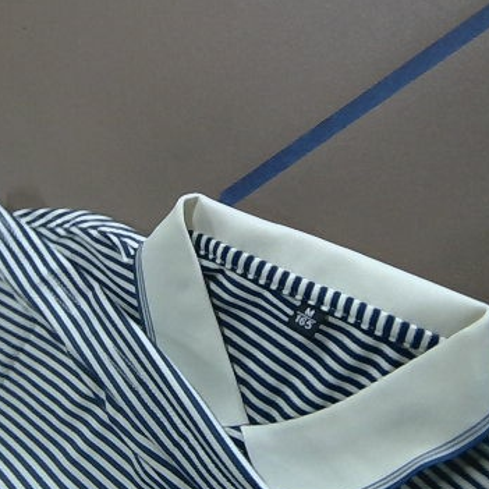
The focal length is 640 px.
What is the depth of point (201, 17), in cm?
37.4
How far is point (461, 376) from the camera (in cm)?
25.1
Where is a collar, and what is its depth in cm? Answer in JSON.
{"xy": [337, 456], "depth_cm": 26.7}
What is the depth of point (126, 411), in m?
0.308
